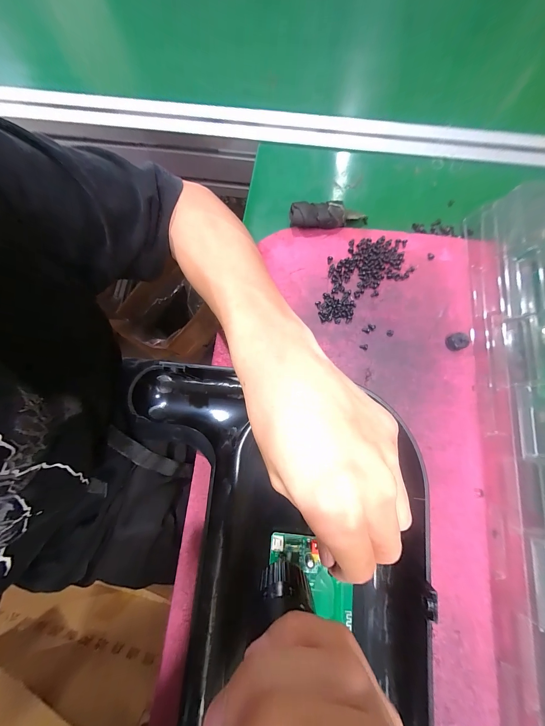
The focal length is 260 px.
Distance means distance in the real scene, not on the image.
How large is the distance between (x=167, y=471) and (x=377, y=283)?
37.5 centimetres

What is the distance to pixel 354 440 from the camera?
12.3cm

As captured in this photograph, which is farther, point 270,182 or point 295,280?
point 270,182

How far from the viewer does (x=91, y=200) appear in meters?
0.20

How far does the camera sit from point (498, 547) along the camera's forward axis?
19.2cm

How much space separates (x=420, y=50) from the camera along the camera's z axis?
60.1 cm

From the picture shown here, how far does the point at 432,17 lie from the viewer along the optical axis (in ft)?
1.76

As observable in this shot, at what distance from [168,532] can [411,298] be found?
423mm

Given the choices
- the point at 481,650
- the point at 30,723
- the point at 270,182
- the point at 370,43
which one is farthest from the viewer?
the point at 370,43

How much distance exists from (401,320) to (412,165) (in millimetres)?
171

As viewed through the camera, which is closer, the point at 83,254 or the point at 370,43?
the point at 83,254

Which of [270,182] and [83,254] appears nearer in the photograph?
[83,254]

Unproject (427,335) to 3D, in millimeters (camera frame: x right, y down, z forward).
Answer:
(135, -24, 224)

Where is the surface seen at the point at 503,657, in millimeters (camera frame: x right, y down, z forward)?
(157, 200, 176)

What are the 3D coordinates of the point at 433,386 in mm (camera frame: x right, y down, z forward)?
(134, 20, 216)

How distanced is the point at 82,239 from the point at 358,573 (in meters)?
0.28

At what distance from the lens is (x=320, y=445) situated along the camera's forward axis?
0.12m

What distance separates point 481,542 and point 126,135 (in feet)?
1.72

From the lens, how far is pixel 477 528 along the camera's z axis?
0.640 ft

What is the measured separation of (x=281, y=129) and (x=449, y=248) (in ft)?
0.72

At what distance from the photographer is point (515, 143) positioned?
27.0 centimetres

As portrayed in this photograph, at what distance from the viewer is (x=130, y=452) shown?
0.36 metres

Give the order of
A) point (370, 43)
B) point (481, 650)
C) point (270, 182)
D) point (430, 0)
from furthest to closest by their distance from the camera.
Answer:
point (370, 43) > point (430, 0) > point (270, 182) > point (481, 650)
